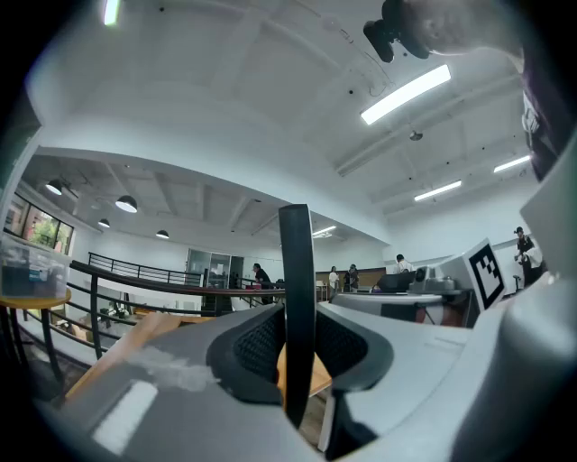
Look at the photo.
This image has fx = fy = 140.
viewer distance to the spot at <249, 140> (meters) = 1.65
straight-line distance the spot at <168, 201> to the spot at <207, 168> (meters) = 4.44
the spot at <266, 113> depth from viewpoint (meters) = 1.76
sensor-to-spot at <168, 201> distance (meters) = 3.87
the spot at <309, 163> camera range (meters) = 2.23
